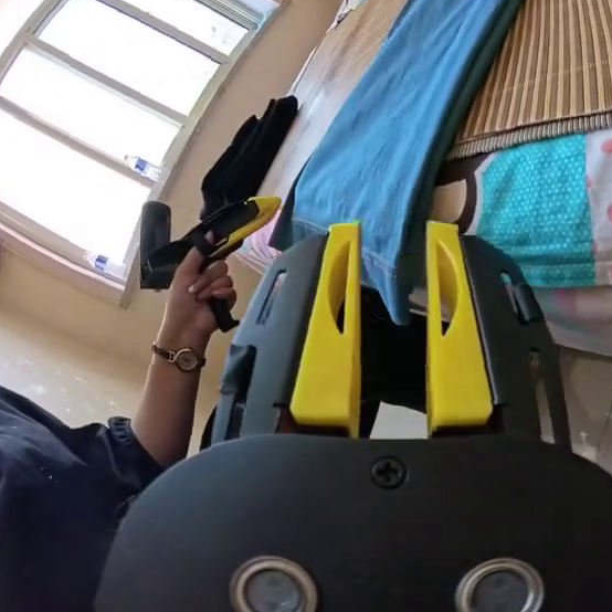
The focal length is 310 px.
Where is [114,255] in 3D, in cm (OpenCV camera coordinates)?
(-91.6, -18.5, 134.9)

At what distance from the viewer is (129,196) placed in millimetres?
1320

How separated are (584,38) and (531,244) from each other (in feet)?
0.436

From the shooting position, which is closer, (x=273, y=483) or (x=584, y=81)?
(x=273, y=483)

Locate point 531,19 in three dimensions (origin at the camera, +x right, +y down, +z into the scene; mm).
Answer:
(151, -198, 113)

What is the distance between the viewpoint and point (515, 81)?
0.399ft

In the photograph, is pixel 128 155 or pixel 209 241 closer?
pixel 209 241

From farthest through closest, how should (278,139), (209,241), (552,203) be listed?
(278,139), (209,241), (552,203)

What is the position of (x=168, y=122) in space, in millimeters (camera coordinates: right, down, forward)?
(-746, -858, 1333)

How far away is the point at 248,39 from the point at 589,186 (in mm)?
1945

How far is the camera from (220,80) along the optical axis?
4.228 feet

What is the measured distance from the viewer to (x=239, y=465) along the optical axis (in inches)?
2.24

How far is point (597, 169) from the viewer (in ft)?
0.265

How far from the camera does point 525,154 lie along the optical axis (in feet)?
0.372

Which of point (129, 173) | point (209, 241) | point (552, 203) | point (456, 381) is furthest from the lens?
point (129, 173)

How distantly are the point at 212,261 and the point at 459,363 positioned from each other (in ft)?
1.115

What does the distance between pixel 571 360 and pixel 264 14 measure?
7.049 ft

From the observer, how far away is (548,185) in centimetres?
10.4

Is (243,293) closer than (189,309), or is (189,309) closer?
(189,309)

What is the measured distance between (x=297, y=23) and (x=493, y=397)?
1935 millimetres

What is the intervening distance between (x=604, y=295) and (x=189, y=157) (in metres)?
1.497

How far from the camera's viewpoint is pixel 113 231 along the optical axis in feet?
4.367

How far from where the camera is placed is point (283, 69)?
128.6 cm
